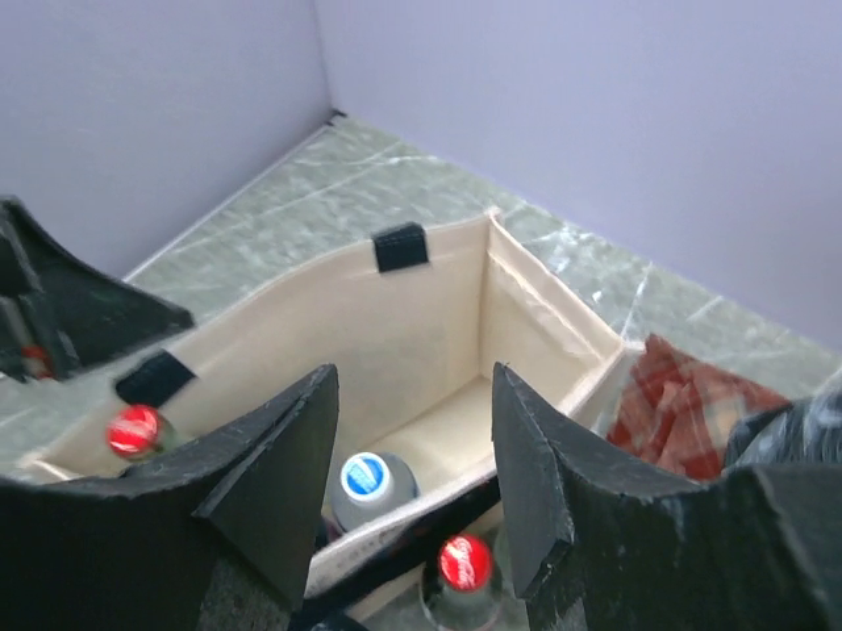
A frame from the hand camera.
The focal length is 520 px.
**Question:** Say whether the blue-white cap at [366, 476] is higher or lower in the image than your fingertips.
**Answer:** Lower.

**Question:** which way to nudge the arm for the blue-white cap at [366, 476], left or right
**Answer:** Left.

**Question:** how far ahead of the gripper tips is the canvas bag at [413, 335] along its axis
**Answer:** 18.6 centimetres.

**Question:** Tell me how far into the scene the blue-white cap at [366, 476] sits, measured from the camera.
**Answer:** 32.2 centimetres.

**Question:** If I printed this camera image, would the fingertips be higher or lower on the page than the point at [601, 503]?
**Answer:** Higher.

